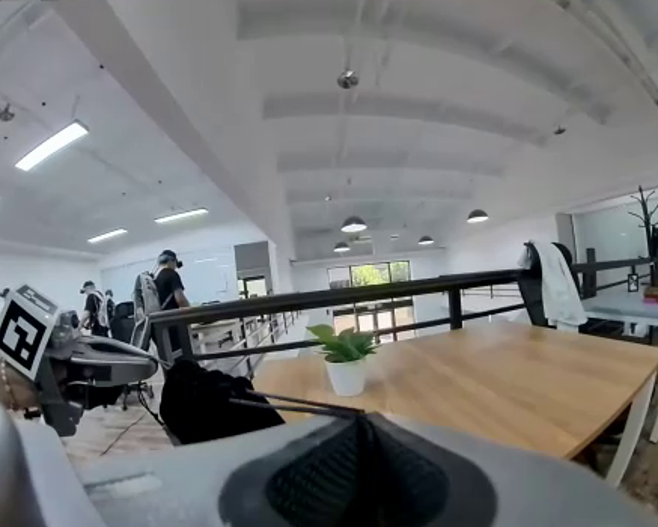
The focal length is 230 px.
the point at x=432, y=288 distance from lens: 1.10m
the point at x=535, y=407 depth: 0.28m
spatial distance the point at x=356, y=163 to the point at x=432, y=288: 4.34m
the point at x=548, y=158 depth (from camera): 3.50m
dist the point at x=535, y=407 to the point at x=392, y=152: 5.00m
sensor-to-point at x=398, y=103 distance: 3.19m
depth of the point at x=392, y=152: 4.47m
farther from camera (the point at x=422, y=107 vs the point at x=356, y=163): the point at x=356, y=163
